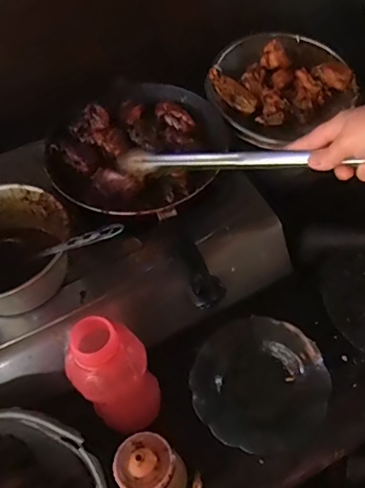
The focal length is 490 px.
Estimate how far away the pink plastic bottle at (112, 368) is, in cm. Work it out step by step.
Edges: (74, 324), (155, 419)
True size ≈ 13.6 cm
Size in pixels = sqrt((155 - 74)^2 + (419 - 324)^2) = 125 px
Depth = focal length * true size / size in pixels = 490 * 13.6 / 125 = 53.3 cm
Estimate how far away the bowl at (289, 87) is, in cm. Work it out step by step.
Edges: (223, 117), (333, 51)
True size ≈ 20.6 cm
Size in pixels = sqrt((333 - 223)^2 + (117 - 51)^2) = 128 px
Depth = focal length * true size / size in pixels = 490 * 20.6 / 128 = 78.9 cm
